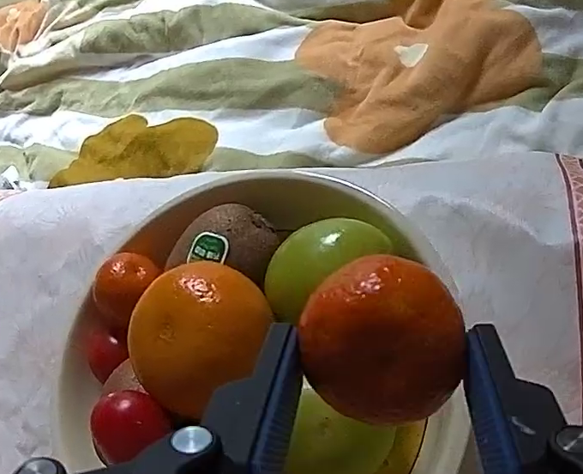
(1) which is deeper the spot at pixel (533,172) or the tangerine @ (382,358)
Solution: The spot at pixel (533,172).
(2) Estimate the distance that separates the spot at pixel (579,193) and the tangerine @ (382,358).
Solution: 172 millimeters.
(3) Which of these two is further from the camera: the spot at pixel (376,278), the spot at pixel (473,244)?
Solution: The spot at pixel (473,244).
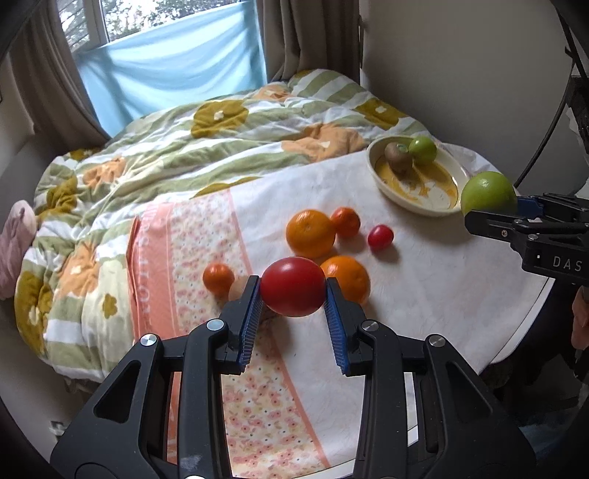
(4) which is deeper the small red tomato @ (380,238) or the flowered quilt @ (184,147)
Solution: The flowered quilt.
(5) Estimate the distance that separates the spot at pixel (184,108) and the small red tomato @ (380,238).
Solution: 1034 millimeters.
(6) Which of these two is further from the camera: the spot at pixel (462,104), the spot at pixel (294,363)?
Solution: The spot at pixel (462,104).
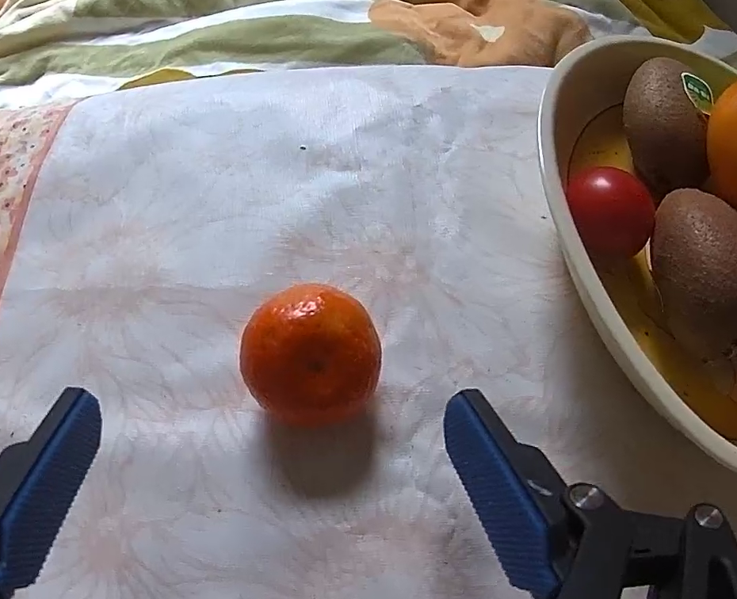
(7) which is deeper the white cloth @ (269,199) or the fruit bowl @ (561,231)
Solution: The white cloth.
(8) Estimate the distance that separates the fruit bowl @ (561,231) and the white cloth @ (269,199).
Solution: 105 millimeters.
(9) Which of these two is further from the camera: the spot at pixel (558,17), the spot at pixel (410,444)?
Solution: The spot at pixel (558,17).
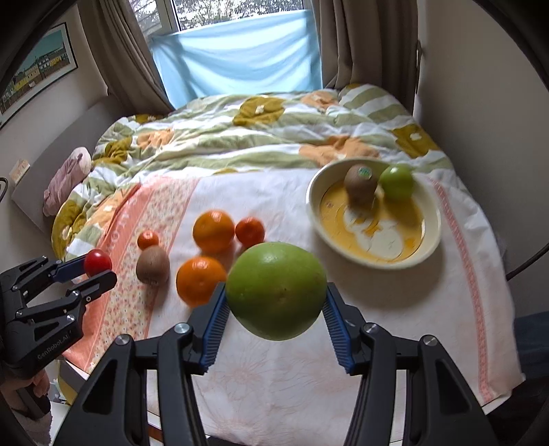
(10) which is deeper the large green citrus fruit @ (276,295) or the kiwi @ (153,265)
Solution: The kiwi.
(11) Estimate the distance that separates the kiwi @ (153,265) and the large green citrus fruit @ (276,295).
Solution: 223 millimeters.
(12) Which of these two is further from the camera: the small green fruit @ (396,182), the cream bowl @ (429,247)?
Solution: The small green fruit.
